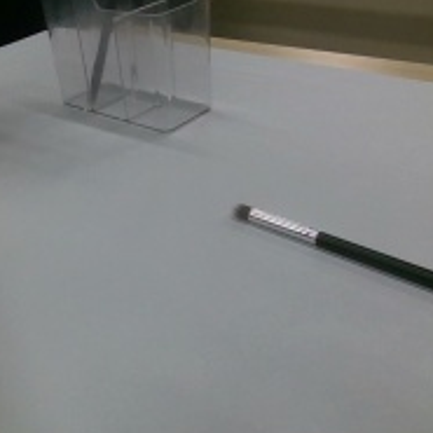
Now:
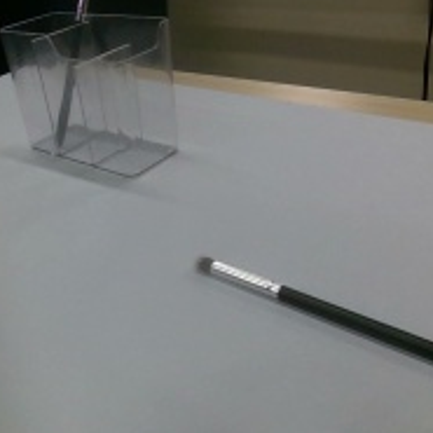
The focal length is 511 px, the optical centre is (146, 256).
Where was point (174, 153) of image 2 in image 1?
[207, 111]
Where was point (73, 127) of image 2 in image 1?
[107, 85]
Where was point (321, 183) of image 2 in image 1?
[355, 141]
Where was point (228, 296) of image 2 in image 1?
[265, 241]
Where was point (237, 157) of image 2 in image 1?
[270, 116]
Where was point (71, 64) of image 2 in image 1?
[109, 17]
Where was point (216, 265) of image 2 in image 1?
[253, 212]
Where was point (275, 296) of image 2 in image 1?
[313, 242]
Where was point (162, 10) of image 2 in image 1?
out of view
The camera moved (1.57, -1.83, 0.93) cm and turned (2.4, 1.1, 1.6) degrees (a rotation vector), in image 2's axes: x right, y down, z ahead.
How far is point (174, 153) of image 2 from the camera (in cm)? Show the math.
In image 1: (207, 111)
Lens distortion: small
Corrected for the turn = (207, 111) rotated by (-2.4, -1.1, -1.6) degrees = (193, 133)
Disparity in y = 133 − 153 = -20 px
Pixels from centre = 133 − 256 = -123 px
Depth = (focal length × move down − pixels from centre × move ahead) ÷ disparity = (511 × (-1.83) − (-123) × 0.93) ÷ (-20) = (-935.13 − (-114.39)) ÷ (-20) = -820.74 ÷ (-20) = 41.0 cm
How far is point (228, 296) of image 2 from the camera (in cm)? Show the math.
In image 1: (265, 241)
Lens distortion: small
Corrected for the turn = (265, 241) rotated by (-2.4, -1.1, -1.6) degrees = (254, 259)
Disparity in y = 259 − 296 = -37 px
Pixels from centre = 259 − 256 = 3 px
Depth = (focal length × move down − pixels from centre × move ahead) ÷ disparity = (511 × (-1.83) − 3 × 0.93) ÷ (-37) = (-935.13 − 2.79) ÷ (-37) = -937.92 ÷ (-37) = 25.3 cm
